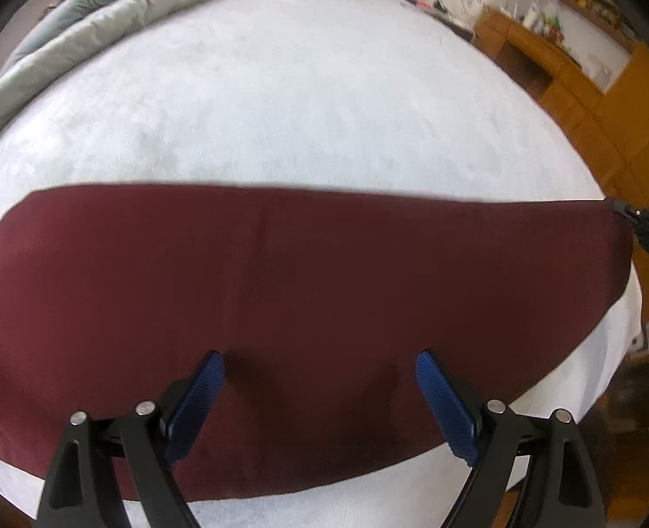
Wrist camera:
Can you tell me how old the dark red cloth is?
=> No, I can't tell the cloth's age from this picture.
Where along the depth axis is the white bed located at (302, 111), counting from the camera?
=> The depth is 23.2 cm.
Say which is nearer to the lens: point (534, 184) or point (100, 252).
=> It looks like point (100, 252) is nearer.
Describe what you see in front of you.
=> A dark red cloth is spread over a white, fabric-covered surface, with my two blue-padded gripper fingers at the bottom, a bunched pale grey-green fabric at the top left and wooden furniture at the top right.
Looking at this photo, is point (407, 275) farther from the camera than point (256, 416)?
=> Yep
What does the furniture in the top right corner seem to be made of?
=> It seems to be made of wood with an orange-brown finish.
